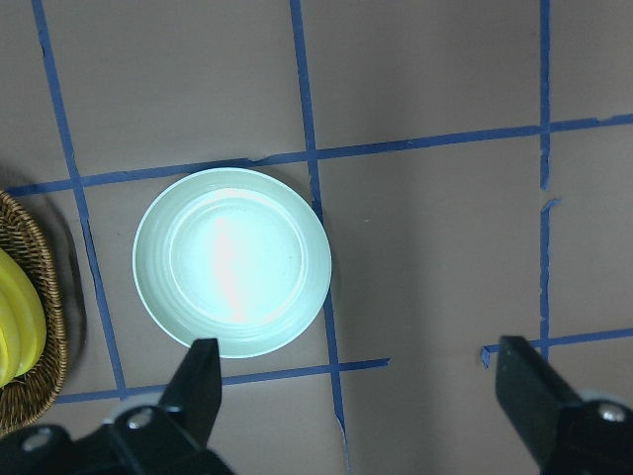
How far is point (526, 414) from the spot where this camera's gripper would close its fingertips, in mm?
56

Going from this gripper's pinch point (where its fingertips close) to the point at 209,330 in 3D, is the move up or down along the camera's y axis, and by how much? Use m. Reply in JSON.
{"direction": "down", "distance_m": 0.061}

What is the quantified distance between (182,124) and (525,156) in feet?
1.142

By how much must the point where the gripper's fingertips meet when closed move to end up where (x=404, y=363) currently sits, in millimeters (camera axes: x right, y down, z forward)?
(78, 106, 362)

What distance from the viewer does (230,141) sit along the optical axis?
46.1 centimetres

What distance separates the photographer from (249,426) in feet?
1.744

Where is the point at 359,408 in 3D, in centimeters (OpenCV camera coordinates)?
(4.0, 19.8, 53.2)

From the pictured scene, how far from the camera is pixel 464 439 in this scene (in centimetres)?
54.6

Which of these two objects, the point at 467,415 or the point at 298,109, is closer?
the point at 298,109

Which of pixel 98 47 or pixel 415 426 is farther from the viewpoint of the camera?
pixel 415 426

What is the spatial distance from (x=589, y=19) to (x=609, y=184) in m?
0.167

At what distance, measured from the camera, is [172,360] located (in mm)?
510

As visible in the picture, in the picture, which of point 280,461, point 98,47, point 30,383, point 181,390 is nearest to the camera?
point 181,390

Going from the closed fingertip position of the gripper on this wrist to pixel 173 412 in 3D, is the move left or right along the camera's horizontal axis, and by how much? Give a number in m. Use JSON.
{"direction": "left", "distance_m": 0.047}

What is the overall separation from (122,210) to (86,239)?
5.0cm

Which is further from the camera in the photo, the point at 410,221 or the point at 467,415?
the point at 467,415

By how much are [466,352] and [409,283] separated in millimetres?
107

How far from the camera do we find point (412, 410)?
1.756 feet

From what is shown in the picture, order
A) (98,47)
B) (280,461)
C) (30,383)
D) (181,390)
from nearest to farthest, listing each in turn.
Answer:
(181,390)
(98,47)
(30,383)
(280,461)

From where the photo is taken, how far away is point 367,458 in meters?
0.547

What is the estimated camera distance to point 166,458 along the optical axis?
8.2 cm

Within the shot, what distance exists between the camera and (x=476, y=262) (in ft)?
1.634

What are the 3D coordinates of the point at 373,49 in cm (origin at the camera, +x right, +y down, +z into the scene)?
(4.7, -17.9, 44.7)

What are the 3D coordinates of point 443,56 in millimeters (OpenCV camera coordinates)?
(116, -174, 451)

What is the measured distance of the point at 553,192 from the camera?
48.4cm

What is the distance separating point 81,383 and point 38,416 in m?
0.050

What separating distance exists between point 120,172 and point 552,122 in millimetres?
439
